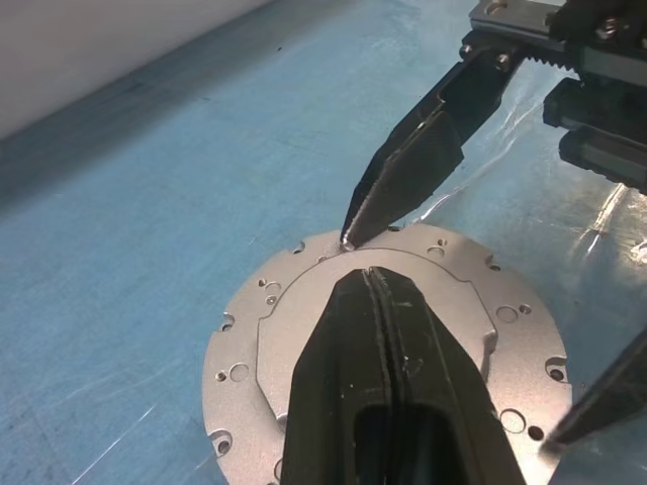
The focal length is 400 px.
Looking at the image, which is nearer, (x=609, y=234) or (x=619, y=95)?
(x=619, y=95)

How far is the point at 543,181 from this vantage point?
0.606 feet

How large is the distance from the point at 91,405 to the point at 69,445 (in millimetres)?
14

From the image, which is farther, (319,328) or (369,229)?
(369,229)

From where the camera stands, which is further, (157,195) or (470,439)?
(157,195)

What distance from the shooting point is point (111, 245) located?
219 mm

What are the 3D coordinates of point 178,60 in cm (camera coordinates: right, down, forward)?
(-14.5, -18.5, 39.0)

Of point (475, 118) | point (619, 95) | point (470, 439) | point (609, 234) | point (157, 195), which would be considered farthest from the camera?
point (157, 195)

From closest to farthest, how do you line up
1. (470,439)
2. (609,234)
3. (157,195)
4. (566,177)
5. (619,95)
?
(470,439) < (619,95) < (609,234) < (566,177) < (157,195)

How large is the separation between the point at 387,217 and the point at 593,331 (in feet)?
0.27

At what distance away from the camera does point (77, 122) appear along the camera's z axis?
1.110 feet

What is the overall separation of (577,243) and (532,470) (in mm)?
107

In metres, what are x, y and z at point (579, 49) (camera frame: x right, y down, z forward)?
(0.063, -0.049, 0.097)

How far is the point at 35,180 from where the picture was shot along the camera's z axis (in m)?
0.29

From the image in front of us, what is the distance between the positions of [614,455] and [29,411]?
8.05 inches

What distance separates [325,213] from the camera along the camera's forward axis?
20.2cm

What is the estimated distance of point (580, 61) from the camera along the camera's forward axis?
0.330 ft

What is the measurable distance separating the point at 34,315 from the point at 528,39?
234mm

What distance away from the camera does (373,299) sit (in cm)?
7.7

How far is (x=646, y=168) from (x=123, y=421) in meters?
0.19

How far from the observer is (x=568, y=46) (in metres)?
0.10

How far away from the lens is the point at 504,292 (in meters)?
0.11

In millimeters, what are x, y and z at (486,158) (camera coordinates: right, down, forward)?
(84, -46, 206)
